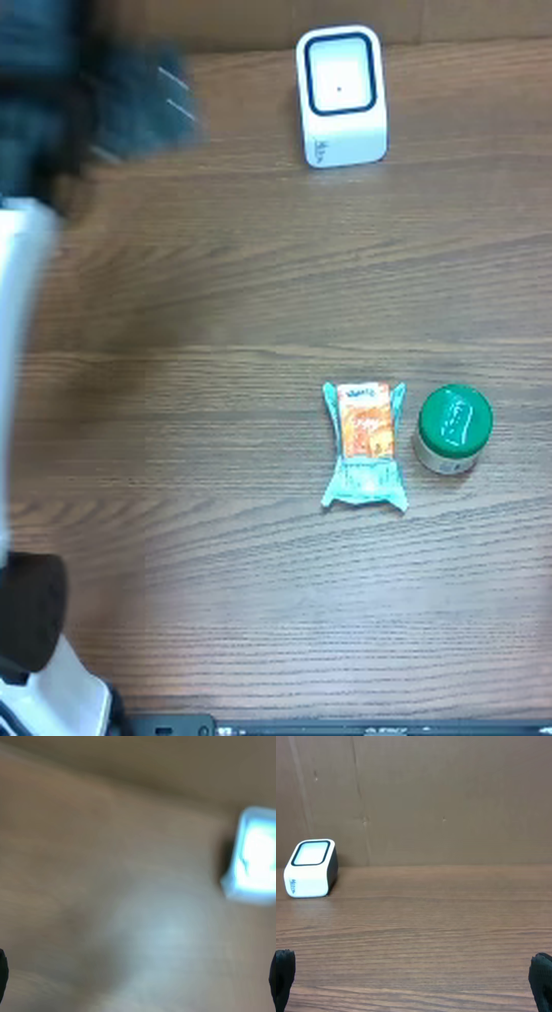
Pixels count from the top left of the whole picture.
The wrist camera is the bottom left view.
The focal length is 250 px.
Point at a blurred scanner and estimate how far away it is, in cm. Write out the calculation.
Location: (259, 855)
Edge pixels: (250, 902), (269, 808)
Span in pixels = √((269 - 250)² + (902 - 808)²) = 96 px
Real span ≈ 17.0 cm
Distance from the camera = focal length · real span / span in pixels = 250 · 17.0 / 96 = 44.3 cm
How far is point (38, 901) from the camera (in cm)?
42.2
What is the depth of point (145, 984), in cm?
40.4
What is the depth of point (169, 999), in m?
0.402
